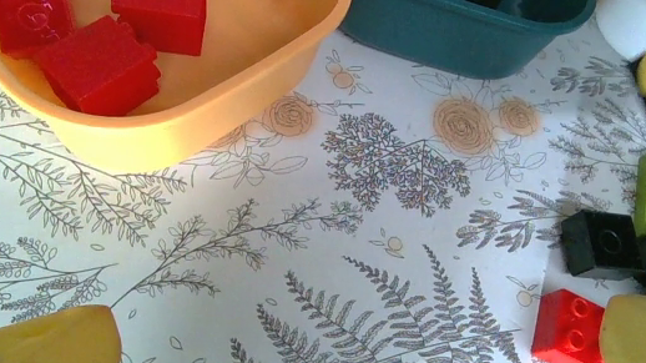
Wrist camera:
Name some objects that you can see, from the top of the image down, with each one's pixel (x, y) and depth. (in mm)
- red toy brick: [101, 69]; 215 mm
- black toy brick: [595, 245]; 249 mm

